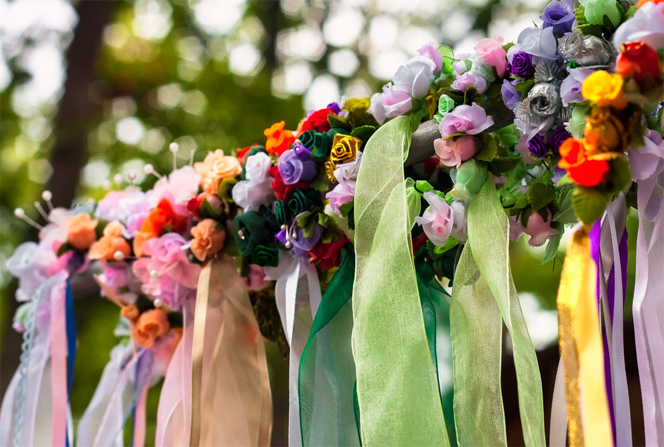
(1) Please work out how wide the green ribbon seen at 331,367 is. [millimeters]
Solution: Something like 34mm.
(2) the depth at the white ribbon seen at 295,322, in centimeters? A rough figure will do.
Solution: Approximately 57cm.
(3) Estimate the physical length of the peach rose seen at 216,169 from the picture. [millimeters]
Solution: I make the peach rose seen at 216,169 about 32mm.
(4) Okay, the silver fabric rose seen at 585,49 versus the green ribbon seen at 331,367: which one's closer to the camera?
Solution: It looks like the silver fabric rose is nearer.
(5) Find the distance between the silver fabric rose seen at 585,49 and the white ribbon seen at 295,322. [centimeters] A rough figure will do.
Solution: I'd say 26cm.
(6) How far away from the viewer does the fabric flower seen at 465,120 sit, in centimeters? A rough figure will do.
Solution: Looks like 47cm.
